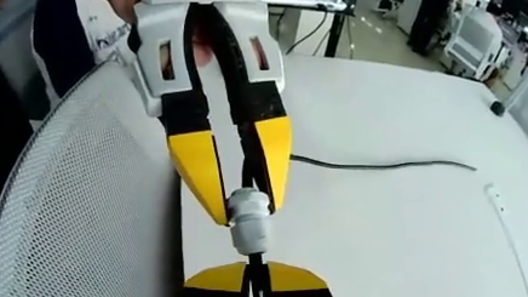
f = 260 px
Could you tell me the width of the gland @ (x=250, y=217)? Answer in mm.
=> 19
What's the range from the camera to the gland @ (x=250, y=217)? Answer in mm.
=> 112
